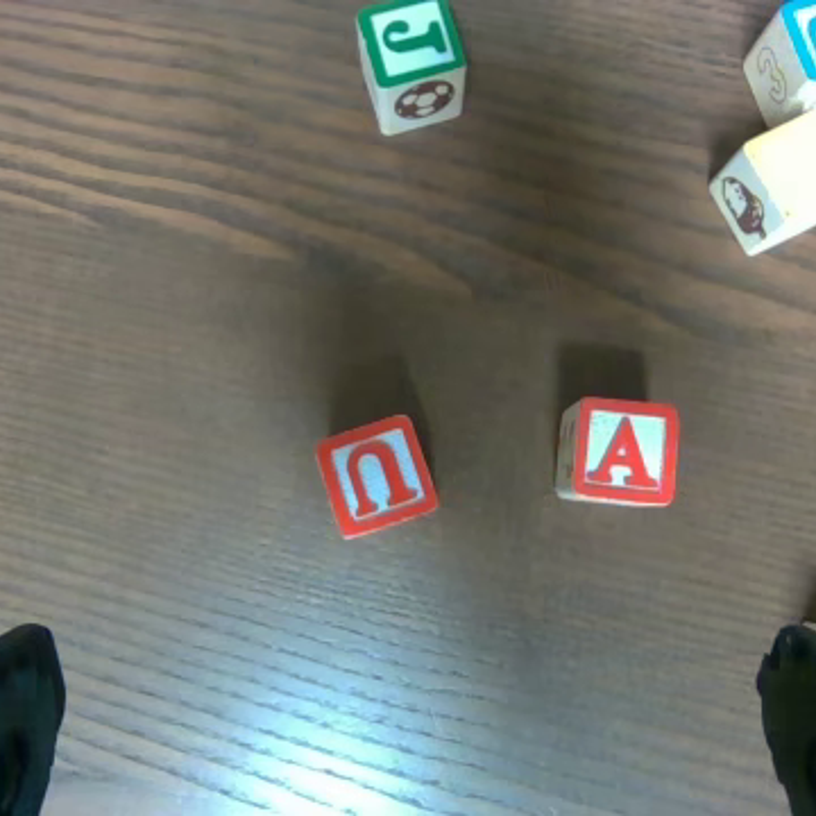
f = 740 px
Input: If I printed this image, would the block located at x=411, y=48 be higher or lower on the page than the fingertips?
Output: Higher.
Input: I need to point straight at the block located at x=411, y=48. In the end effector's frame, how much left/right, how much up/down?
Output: Right by 0.1 inches, then up by 2.9 inches.
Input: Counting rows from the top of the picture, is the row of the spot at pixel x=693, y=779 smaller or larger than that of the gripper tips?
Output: Larger.
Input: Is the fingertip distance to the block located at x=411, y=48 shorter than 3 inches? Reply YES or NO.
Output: NO.
